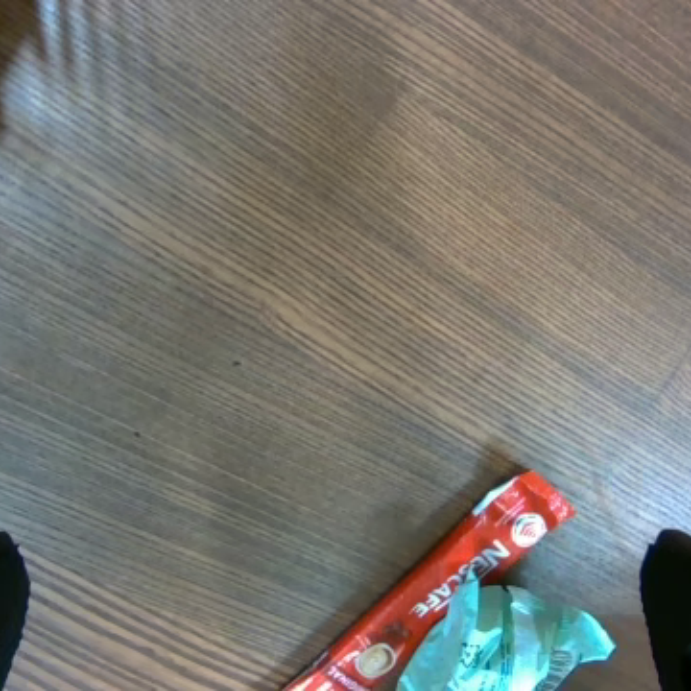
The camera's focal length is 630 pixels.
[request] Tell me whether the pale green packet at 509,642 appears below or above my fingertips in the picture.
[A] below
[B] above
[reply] A
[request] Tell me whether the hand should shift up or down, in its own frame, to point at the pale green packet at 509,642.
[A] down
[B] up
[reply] A
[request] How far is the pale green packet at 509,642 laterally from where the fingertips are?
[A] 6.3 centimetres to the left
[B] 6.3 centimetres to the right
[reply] B
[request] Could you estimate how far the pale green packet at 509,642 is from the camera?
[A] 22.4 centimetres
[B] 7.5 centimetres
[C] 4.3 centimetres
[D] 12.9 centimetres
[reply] A
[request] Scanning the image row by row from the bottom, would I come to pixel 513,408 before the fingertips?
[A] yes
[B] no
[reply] B
